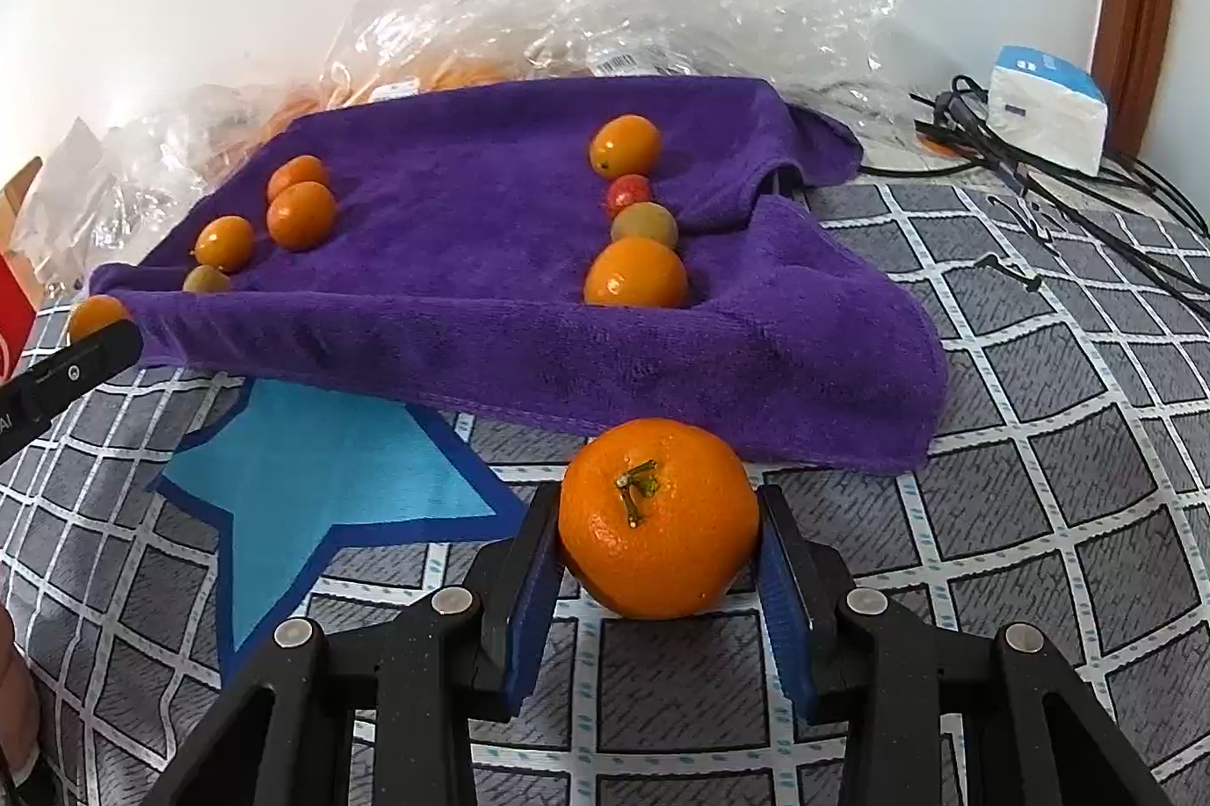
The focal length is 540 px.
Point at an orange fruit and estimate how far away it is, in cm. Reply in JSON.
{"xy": [660, 521], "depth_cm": 9.3}
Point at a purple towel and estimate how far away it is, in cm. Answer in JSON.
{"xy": [822, 378], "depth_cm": 13.1}
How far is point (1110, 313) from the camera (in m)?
0.176
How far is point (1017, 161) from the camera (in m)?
0.278
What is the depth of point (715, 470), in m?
0.100
